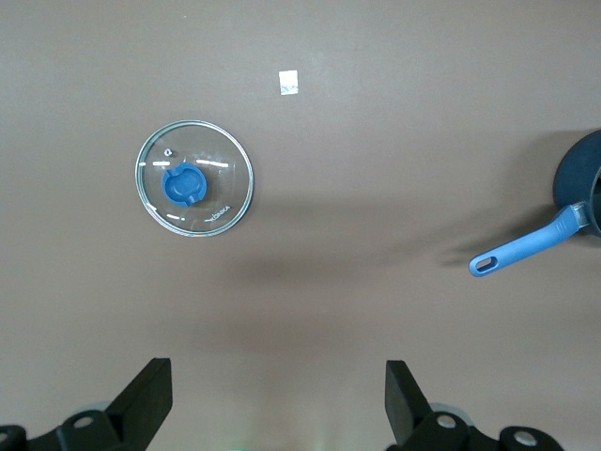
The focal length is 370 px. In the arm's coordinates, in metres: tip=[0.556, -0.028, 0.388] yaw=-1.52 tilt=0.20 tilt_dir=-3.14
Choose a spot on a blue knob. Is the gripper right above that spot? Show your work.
Blue knob: at (184, 182)
Spot straight below the gripper: (298, 194)
Gap right in the picture ≈ -0.154 m
Gap up in the picture ≈ 0.030 m
Picture right, in the arm's axes = (cos(yaw), sin(yaw)) = (cos(-1.52), sin(-1.52)) = (0.051, -0.999)
Picture up, in the arm's axes = (-sin(yaw), cos(yaw)) = (0.999, 0.051)
Move = gap right × picture right + gap up × picture up = -0.154 × (0.051, -0.999) + 0.030 × (0.999, 0.051) = (0.022, 0.155) m
Goal = tip + move = (0.556, -0.028) + (0.022, 0.155) = (0.578, 0.127) m
Length of the move = √(0.022² + 0.155²) = 0.157 m
Lined up (within 0.02 m)? 0.157 ≥ 0.02, so no
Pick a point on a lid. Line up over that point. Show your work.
Lid: at (192, 166)
Spot straight below the gripper: (298, 194)
Gap right in the picture ≈ -0.140 m
Gap up in the picture ≈ 0.051 m
Picture right, in the arm's axes = (cos(yaw), sin(yaw)) = (cos(-1.52), sin(-1.52)) = (0.051, -0.999)
Picture up, in the arm's axes = (-sin(yaw), cos(yaw)) = (0.999, 0.051)
Move = gap right × picture right + gap up × picture up = -0.140 × (0.051, -0.999) + 0.051 × (0.999, 0.051) = (0.044, 0.142) m
Goal = tip + move = (0.556, -0.028) + (0.044, 0.142) = (0.600, 0.114) m
Length of the move = √(0.044² + 0.142²) = 0.149 m
Already lined up (within 0.02 m)? 0.149 ≥ 0.02, so no
